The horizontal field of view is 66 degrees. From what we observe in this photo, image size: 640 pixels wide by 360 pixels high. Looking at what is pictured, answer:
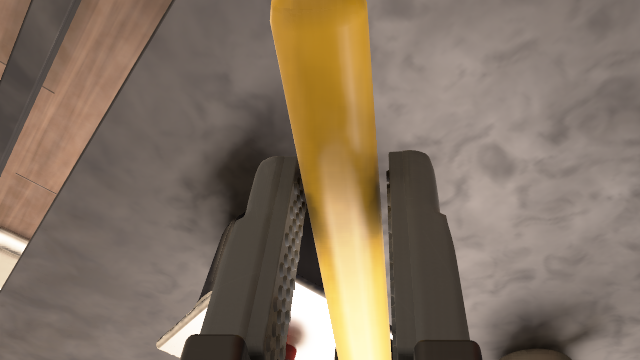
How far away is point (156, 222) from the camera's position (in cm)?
40.2

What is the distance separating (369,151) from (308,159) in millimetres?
13

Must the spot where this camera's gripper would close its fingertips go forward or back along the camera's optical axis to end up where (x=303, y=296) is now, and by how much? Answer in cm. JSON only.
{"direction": "forward", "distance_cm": 16.9}

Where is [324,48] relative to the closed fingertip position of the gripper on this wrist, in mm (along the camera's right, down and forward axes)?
(-6, -23, -43)

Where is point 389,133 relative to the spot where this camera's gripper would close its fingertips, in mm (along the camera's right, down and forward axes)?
(39, -30, 196)

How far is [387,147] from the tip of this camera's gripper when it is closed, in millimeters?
209

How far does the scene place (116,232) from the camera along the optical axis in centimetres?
41.4

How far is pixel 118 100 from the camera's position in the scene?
32.7cm

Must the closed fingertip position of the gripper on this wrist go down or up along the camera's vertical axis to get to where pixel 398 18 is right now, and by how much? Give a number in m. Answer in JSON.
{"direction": "up", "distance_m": 0.089}

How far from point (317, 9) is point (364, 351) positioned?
107mm

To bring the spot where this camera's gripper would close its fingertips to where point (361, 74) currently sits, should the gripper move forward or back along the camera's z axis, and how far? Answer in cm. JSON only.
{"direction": "back", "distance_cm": 3.7}

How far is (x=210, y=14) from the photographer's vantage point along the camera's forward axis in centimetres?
28.3

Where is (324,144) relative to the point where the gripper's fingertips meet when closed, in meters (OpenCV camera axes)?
(-0.006, -0.007, -0.029)

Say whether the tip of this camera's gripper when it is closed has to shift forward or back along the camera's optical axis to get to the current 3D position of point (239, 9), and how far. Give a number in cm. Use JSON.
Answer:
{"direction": "forward", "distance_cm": 14.9}

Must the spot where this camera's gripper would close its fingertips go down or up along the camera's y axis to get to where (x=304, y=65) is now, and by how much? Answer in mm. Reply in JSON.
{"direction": "up", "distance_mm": 20}

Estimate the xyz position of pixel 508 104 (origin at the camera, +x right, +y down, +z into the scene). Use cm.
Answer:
(11.6, -4.7, 30.5)

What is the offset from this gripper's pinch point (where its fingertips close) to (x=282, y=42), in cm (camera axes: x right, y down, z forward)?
(-1.3, -2.4, -4.1)

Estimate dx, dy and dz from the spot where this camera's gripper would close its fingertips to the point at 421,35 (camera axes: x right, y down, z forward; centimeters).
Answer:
(5.1, -8.1, 15.1)

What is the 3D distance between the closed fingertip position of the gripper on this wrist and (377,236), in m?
0.018
